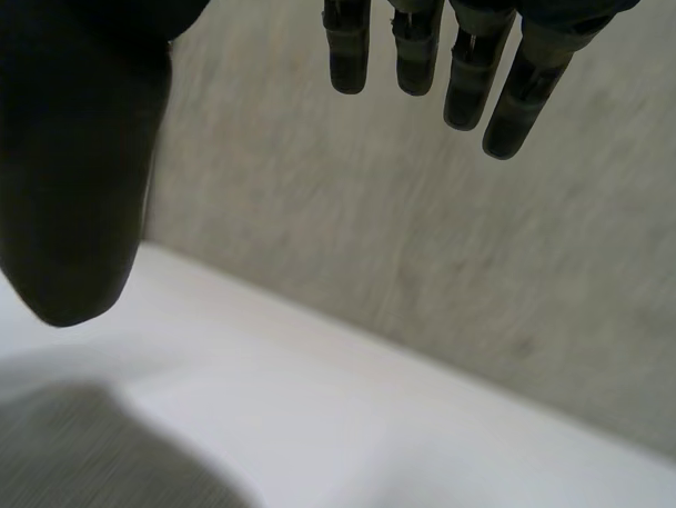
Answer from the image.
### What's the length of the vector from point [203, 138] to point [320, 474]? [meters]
That's roughly 0.691m.

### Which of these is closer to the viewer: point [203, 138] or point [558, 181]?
I'd say point [558, 181].

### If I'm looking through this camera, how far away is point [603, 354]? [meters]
0.556m, roughly.

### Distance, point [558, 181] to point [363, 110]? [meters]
About 0.305m, straight-line.

